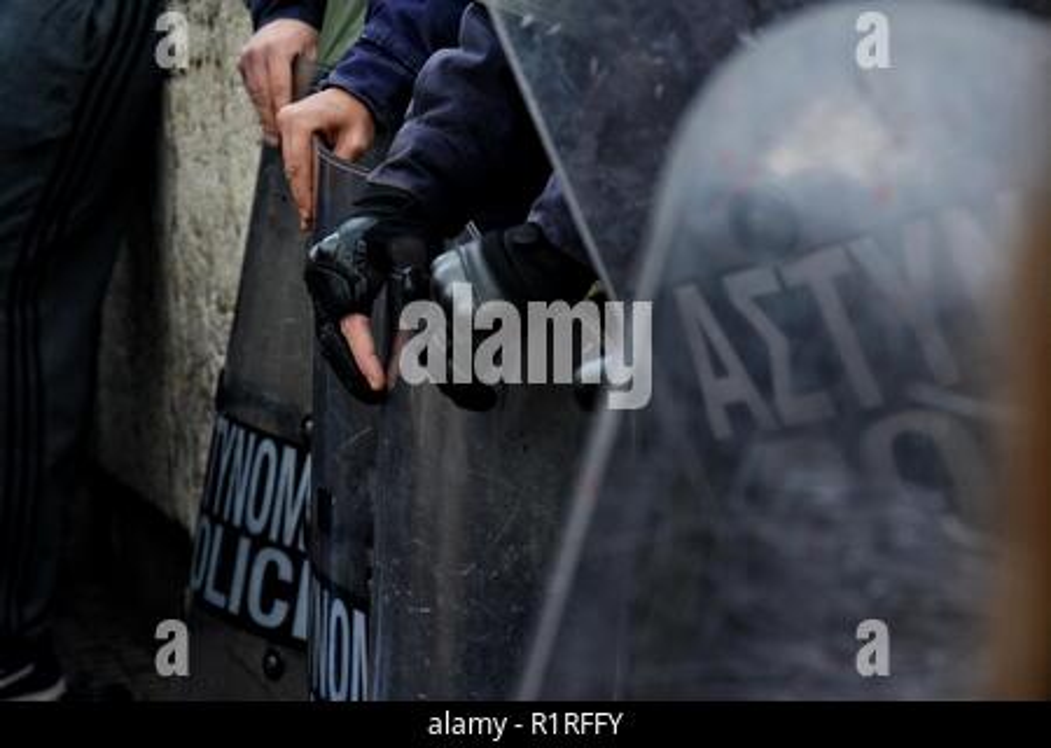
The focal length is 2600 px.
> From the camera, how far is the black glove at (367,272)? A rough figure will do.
258 cm
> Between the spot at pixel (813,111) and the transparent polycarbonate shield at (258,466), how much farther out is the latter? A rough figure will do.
136 cm
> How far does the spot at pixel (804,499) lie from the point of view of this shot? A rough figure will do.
183 cm
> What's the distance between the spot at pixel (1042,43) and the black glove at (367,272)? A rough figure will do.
86 cm
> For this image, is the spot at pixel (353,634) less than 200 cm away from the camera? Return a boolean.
false
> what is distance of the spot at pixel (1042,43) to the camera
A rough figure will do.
192 cm
